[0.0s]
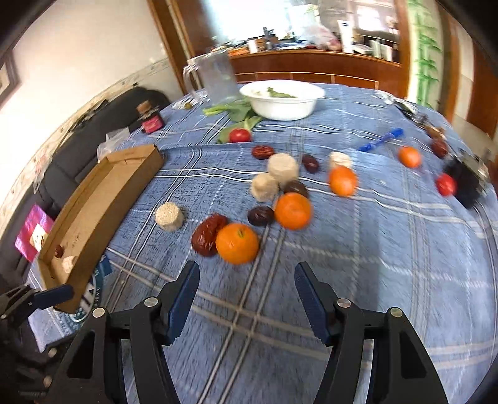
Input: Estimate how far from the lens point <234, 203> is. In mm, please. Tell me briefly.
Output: From the lens, point <234, 203> is about 211 mm away.
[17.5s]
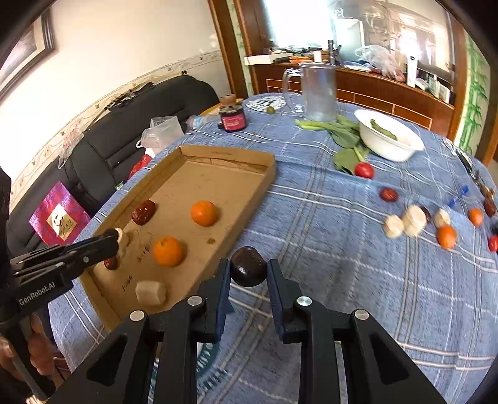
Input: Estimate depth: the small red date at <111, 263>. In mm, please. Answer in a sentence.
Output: In camera coordinates, the small red date at <111, 263> has a depth of 217 mm.
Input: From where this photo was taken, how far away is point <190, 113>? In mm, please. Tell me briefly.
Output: Along the camera's viewing axis, point <190, 113> is 1083 mm out.
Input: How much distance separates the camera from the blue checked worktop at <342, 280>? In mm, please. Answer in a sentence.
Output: The scene depth at the blue checked worktop at <342, 280> is 170 mm.
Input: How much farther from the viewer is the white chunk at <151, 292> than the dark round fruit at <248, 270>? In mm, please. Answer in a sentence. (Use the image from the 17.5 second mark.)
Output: The white chunk at <151, 292> is farther from the camera than the dark round fruit at <248, 270> by 55 mm.
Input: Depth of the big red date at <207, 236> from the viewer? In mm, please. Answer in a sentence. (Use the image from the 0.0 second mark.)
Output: Seen from the camera, the big red date at <207, 236> lies at a depth of 168 mm.
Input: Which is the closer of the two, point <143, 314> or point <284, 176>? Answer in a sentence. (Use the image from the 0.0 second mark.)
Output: The nearer to the camera, of point <143, 314> and point <284, 176>, is point <143, 314>.
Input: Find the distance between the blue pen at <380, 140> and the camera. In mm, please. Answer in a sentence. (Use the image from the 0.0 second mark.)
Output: The z-distance from the camera to the blue pen at <380, 140> is 223 mm.
